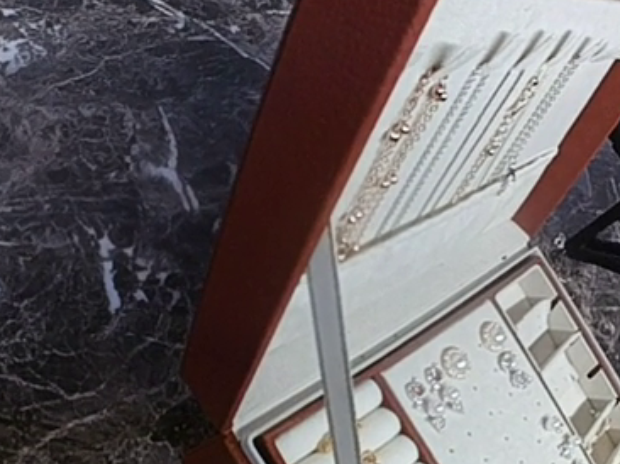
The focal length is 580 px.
- Estimate depth: point (121, 376).
1) 24.2 cm
2) 13.6 cm
- 1
- Would point (492, 280) be more than 16 cm from the camera in this shot?
1) Yes
2) No
- 1
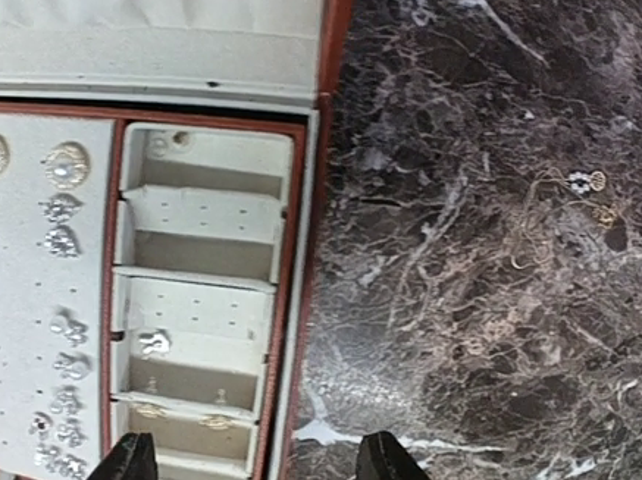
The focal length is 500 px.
- Estimate depth: point (633, 438).
1) 25.0 cm
2) 36.7 cm
3) 17.1 cm
- 1
- Would point (187, 420) be more than 40 cm from the camera in this shot?
1) No
2) Yes
- 1
